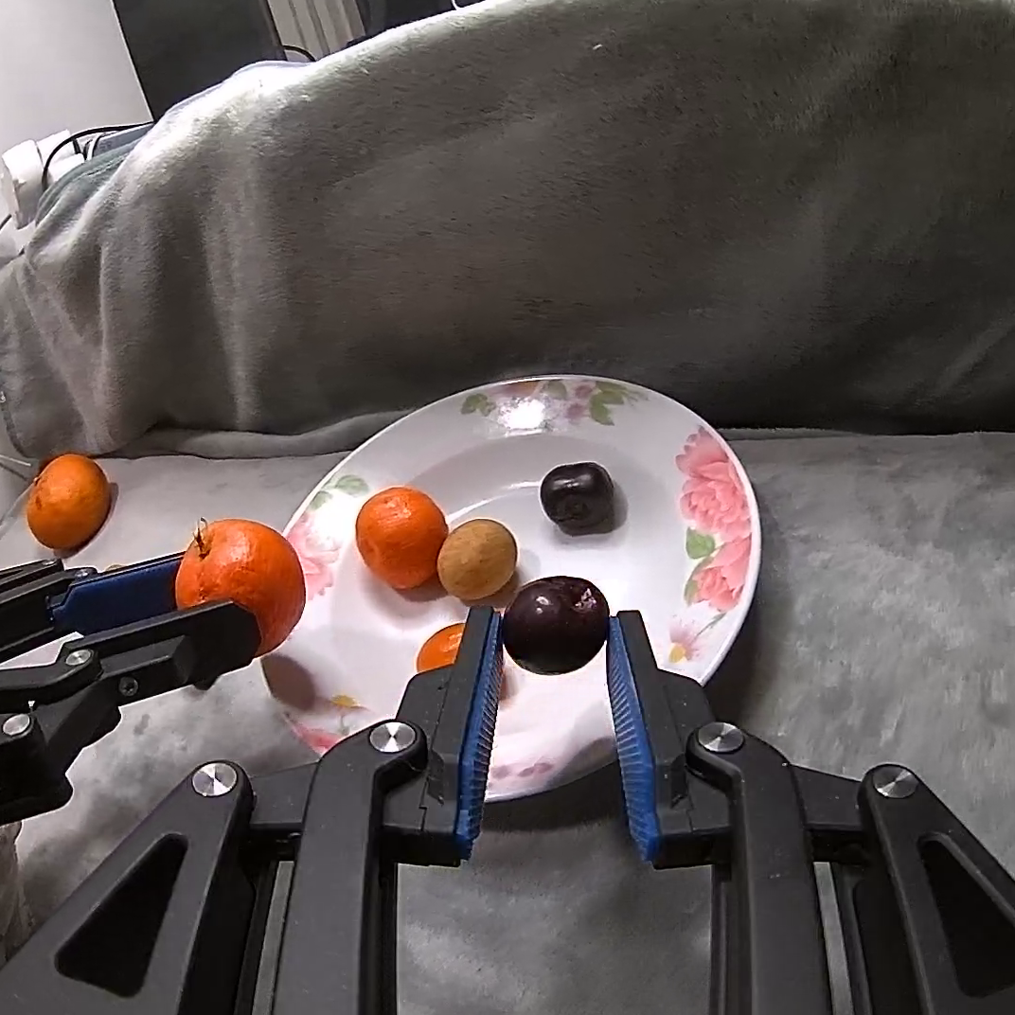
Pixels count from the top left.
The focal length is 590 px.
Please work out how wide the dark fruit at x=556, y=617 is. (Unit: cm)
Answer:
approximately 2.1 cm
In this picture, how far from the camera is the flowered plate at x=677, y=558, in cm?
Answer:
approximately 18.7 cm
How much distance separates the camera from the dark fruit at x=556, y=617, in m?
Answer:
approximately 0.113 m
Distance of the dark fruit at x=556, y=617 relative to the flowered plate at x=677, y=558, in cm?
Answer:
approximately 8.5 cm
